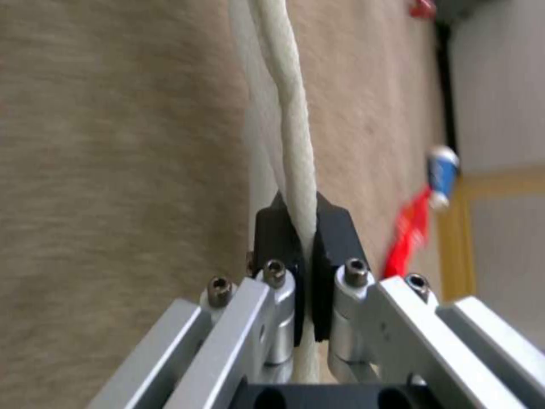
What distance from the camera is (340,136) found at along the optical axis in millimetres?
292

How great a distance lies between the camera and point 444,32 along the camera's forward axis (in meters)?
1.213

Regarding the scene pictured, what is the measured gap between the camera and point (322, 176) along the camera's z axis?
0.257 m

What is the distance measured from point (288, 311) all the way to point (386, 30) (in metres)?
0.495

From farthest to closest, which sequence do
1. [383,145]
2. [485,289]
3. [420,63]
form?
1. [485,289]
2. [420,63]
3. [383,145]

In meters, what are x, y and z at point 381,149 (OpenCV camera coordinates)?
(0.161, -0.060, 0.404)

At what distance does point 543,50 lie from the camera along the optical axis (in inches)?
43.61

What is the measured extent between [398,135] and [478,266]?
2.157 feet

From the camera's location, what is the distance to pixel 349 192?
0.989ft

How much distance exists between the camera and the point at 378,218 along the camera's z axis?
1.238 feet

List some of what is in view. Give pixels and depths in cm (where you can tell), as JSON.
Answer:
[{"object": "blue cup", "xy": [443, 170], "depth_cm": 73.9}, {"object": "white slipper", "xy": [289, 113]}, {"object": "red wrapper", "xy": [409, 236], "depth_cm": 40.2}]

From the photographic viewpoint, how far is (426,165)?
695 mm

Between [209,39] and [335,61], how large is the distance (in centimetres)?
16.8

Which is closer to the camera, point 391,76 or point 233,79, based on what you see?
point 233,79

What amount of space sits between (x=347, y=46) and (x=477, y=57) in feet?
4.226

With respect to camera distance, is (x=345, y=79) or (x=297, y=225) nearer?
(x=297, y=225)

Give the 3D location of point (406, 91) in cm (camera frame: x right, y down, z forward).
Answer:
(27.7, -17.4, 56.3)

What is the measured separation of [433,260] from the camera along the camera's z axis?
735 mm
